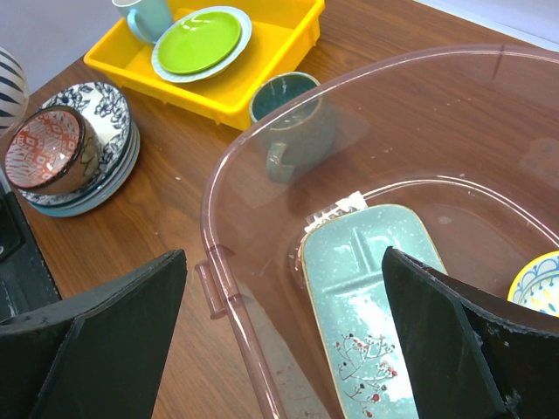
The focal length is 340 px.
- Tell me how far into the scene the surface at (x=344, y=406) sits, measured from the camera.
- approx. 307 mm
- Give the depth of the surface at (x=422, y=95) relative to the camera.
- approx. 316 mm
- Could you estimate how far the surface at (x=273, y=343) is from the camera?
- approx. 252 mm
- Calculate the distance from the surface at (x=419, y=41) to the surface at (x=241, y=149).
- approx. 382 mm
